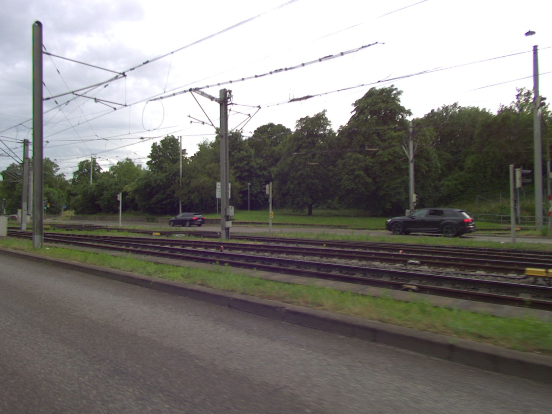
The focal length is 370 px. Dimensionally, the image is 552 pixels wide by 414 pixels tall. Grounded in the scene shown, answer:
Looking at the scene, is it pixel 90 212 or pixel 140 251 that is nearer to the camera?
pixel 140 251

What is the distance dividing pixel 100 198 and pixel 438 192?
4806 cm

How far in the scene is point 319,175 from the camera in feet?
134

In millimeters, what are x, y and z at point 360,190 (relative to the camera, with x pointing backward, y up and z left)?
(-39431, 1699, -8784)

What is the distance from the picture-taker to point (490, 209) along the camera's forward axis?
146ft

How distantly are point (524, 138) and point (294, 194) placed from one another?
27.9 meters

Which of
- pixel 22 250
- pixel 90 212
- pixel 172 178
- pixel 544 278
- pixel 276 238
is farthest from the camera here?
pixel 90 212

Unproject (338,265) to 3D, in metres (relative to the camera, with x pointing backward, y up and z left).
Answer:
(-9.65, -1.47, -1.59)

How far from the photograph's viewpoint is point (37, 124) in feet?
40.5

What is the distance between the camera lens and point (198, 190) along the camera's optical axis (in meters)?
44.7

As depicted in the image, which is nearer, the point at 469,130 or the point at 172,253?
the point at 172,253

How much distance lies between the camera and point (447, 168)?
50.2 metres

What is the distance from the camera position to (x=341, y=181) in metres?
40.8

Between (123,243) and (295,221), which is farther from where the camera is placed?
(295,221)

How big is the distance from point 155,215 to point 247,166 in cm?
1521

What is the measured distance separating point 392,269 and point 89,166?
75.2 meters

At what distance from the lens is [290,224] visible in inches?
1435

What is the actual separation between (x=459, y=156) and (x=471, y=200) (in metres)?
6.58

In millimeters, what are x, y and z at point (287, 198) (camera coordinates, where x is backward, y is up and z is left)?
(-41352, 980, -1272)

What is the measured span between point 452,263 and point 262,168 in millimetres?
45965

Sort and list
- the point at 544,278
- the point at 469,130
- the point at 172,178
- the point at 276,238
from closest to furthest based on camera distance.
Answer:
the point at 544,278 → the point at 276,238 → the point at 172,178 → the point at 469,130

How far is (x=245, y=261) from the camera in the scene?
1150 centimetres

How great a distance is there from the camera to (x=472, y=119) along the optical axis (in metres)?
52.6
